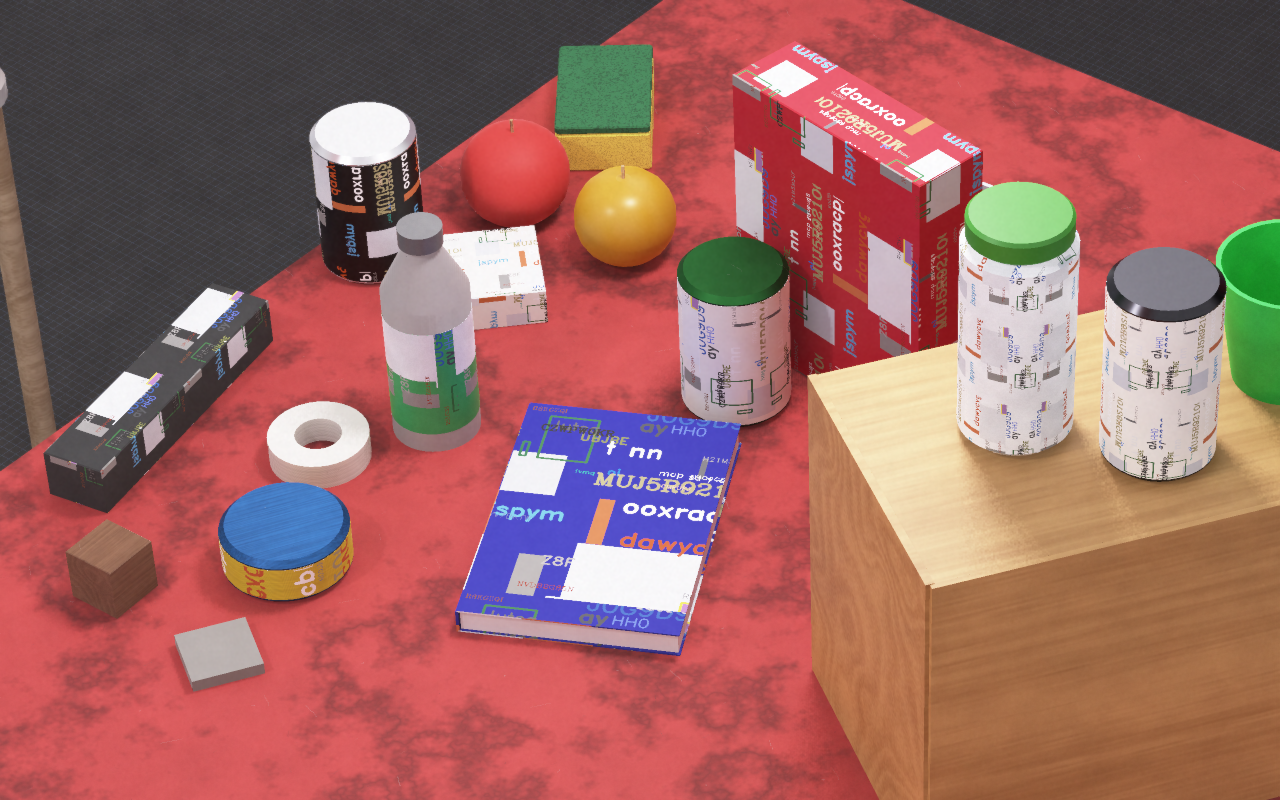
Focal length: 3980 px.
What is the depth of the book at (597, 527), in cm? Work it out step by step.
Actual size ~ 14.8 cm
Edges: (489, 515), (713, 540)
Size in pixels = sqrt((713 - 489)**2 + (540 - 515)**2) = 225 px
Distance from the camera = focal length * actual size / size in pixels = 3980 * 14.8 / 225 = 261.8 cm
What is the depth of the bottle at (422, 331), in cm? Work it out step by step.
Actual size ~ 5.8 cm
Edges: (384, 335), (473, 327)
Size in pixels = sqrt((473 - 384)**2 + (335 - 327)**2) = 89 px
Distance from the camera = focal length * actual size / size in pixels = 3980 * 5.8 / 89 = 259.4 cm
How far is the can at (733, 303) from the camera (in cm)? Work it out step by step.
Actual size ~ 12.3 cm
Edges: (732, 237), (735, 422)
Size in pixels = sqrt((735 - 732)**2 + (422 - 237)**2) = 185 px
Distance from the camera = focal length * actual size / size in pixels = 3980 * 12.3 / 185 = 264.6 cm
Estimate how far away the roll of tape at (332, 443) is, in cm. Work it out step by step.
Actual size ~ 6.8 cm
Edges: (268, 450), (370, 439)
Size in pixels = sqrt((370 - 268)**2 + (450 - 439)**2) = 103 px
Distance from the camera = focal length * actual size / size in pixels = 3980 * 6.8 / 103 = 262.8 cm
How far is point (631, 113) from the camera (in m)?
2.887
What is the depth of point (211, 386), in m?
2.698
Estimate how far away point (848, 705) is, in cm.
241.1
